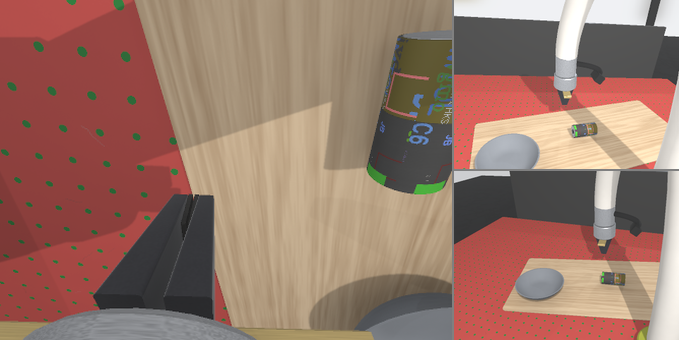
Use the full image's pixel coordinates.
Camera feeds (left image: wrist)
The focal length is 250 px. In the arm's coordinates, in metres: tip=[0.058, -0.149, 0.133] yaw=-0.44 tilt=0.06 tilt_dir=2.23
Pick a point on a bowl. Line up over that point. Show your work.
Bowl: pixel (440, 339)
Where the gripper would land: (207, 163)
Error right in the picture ≈ 0.205 m
Error up in the picture ≈ -0.165 m
Picture right, in the arm's axes = (cos(yaw), sin(yaw)) = (cos(-0.44), sin(-0.44)) = (0.905, -0.426)
Picture up, in the arm's axes = (-sin(yaw), cos(yaw)) = (0.426, 0.905)
Move = error right * picture right + error up * picture up = 0.205 * (0.905, -0.426) + (-0.165) * (0.426, 0.905) = (0.115, -0.237) m
Target = tip + move = (0.058, -0.149) + (0.115, -0.237) = (0.173, -0.386) m
Length of the move = sqrt(0.115^2 + (-0.237)^2) = 0.263 m
Lined up before the move (within 0.02 m)? 0.263 >= 0.02, so no
